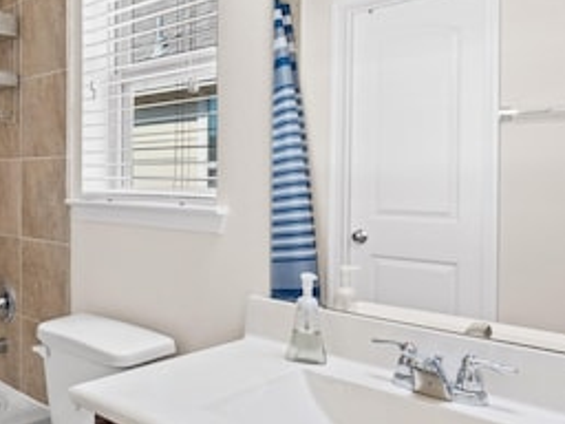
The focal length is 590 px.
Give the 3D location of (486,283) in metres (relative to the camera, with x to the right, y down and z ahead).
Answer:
(0.33, 0.12, 1.19)

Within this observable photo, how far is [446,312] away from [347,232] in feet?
0.78

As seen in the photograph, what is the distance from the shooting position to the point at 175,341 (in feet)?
5.20

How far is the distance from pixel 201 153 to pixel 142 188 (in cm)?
26

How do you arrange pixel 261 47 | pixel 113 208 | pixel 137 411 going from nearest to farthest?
pixel 137 411 → pixel 261 47 → pixel 113 208

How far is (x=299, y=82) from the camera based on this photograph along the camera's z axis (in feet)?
4.47

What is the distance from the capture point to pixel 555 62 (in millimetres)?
1113

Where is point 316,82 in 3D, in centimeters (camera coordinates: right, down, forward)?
(6, -28, 135)

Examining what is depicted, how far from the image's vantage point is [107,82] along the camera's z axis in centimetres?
179

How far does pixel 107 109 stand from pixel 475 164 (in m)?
1.10

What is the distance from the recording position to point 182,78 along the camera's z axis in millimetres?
1594

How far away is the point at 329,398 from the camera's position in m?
1.18

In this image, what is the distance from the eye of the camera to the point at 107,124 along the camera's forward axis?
1.80 m

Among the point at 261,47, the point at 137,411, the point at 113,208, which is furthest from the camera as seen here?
the point at 113,208

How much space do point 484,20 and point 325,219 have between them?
475mm

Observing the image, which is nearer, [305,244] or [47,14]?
[305,244]

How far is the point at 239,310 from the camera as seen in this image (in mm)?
1470

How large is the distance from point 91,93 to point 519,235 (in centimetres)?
127

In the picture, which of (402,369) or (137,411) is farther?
(402,369)

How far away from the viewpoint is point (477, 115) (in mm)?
1183

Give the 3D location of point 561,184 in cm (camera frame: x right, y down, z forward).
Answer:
(42, -5, 112)

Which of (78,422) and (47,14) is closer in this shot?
(78,422)

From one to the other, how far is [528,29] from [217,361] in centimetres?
82
